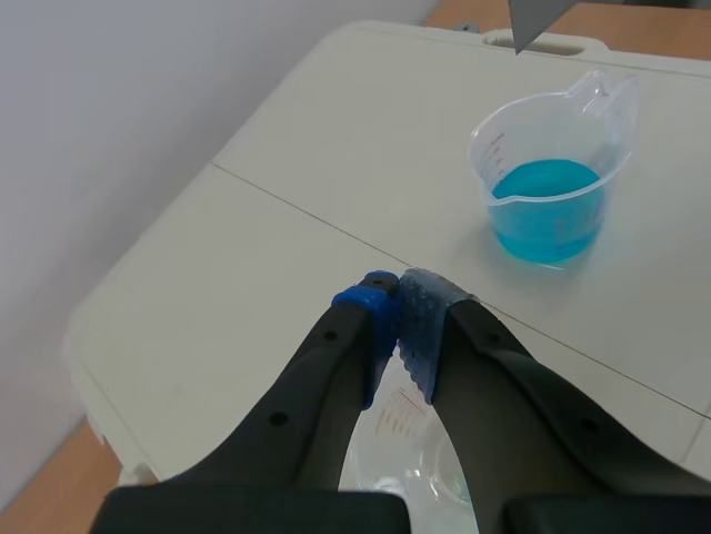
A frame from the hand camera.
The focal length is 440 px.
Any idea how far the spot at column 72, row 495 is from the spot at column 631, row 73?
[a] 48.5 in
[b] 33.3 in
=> [b]
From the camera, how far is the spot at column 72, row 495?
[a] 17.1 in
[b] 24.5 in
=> [b]
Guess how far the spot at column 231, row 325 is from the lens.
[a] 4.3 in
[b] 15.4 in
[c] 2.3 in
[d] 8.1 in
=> [b]
